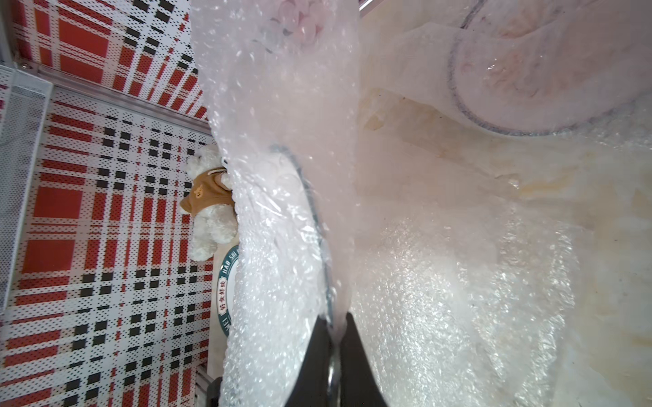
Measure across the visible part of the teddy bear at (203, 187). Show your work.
True size ≈ 28.7 cm
Endpoints: (198, 150), (213, 253)
Size in the image = √((213 − 198)² + (253 − 150)²) = 104 px
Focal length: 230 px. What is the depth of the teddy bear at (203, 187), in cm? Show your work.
Distance from the camera = focal length × true size / size in the image = 230 × 28.7 / 104 = 63.5 cm
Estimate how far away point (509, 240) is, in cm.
23.4
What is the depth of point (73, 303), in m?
0.551
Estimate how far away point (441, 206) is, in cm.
28.1
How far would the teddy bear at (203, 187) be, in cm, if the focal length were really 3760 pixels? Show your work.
Distance from the camera = focal length × true size / size in the image = 3760 × 28.7 / 104 = 1037.6 cm
